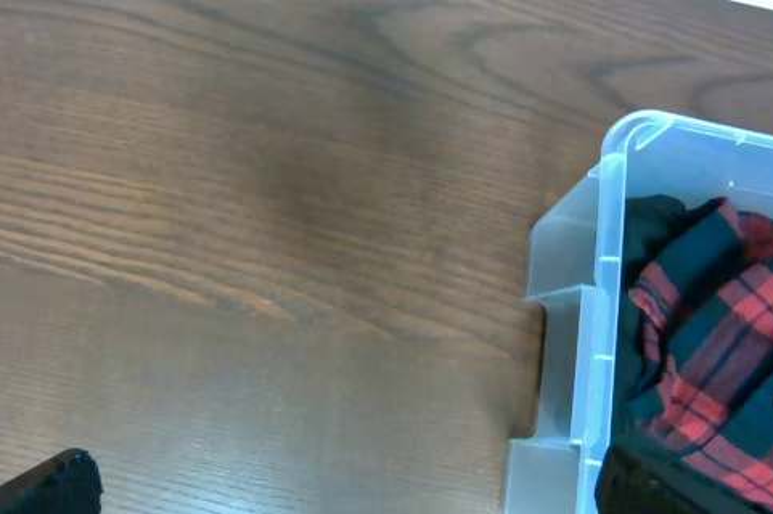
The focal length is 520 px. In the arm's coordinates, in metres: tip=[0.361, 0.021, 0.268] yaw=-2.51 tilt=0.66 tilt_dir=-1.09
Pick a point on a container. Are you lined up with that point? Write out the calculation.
Container: at (674, 155)
Spot straight below the gripper: (290, 415)
Offset right in the image ≈ 0.215 m
Offset up in the image ≈ 0.151 m
Image right, in the arm's axes = (cos(yaw), sin(yaw)) = (cos(-2.51), sin(-2.51)) = (-0.807, -0.590)
Image up, in the arm's axes = (-sin(yaw), cos(yaw)) = (0.590, -0.807)
Move = offset right × image right + offset up × image up = 0.215 × (-0.807, -0.590) + 0.151 × (0.590, -0.807) = (-0.084, -0.249) m
Goal = tip + move = (0.361, 0.021) + (-0.084, -0.249) = (0.277, -0.228) m
Distance to move = √((-0.084)² + (-0.249)²) = 0.263 m
Lined up (within 0.02 m)? 0.263 ≥ 0.02, so no
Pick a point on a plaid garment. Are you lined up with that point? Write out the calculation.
Plaid garment: at (738, 400)
Spot straight below the gripper: (290, 415)
Offset right in the image ≈ 0.247 m
Offset up in the image ≈ 0.013 m
Image right, in the arm's axes = (cos(yaw), sin(yaw)) = (cos(-2.51), sin(-2.51)) = (-0.807, -0.590)
Image up, in the arm's axes = (-sin(yaw), cos(yaw)) = (0.590, -0.807)
Move = offset right × image right + offset up × image up = 0.247 × (-0.807, -0.590) + 0.013 × (0.590, -0.807) = (-0.192, -0.156) m
Goal = tip + move = (0.361, 0.021) + (-0.192, -0.156) = (0.169, -0.135) m
Distance to move = √((-0.192)² + (-0.156)²) = 0.247 m
Lined up (within 0.02 m)? 0.247 ≥ 0.02, so no
